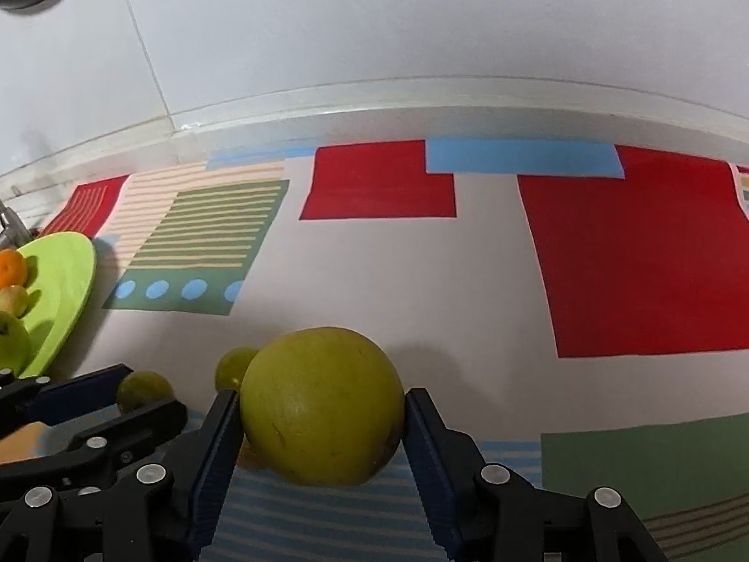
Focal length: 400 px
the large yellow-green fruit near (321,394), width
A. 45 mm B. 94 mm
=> A.
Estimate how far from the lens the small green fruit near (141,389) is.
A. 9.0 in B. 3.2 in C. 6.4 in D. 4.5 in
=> C.
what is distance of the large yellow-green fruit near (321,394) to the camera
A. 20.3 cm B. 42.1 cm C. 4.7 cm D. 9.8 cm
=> D.
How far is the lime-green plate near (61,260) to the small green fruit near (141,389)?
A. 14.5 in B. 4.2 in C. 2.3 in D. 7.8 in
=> D.
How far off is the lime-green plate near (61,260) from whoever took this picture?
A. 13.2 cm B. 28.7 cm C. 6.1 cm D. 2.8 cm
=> B.
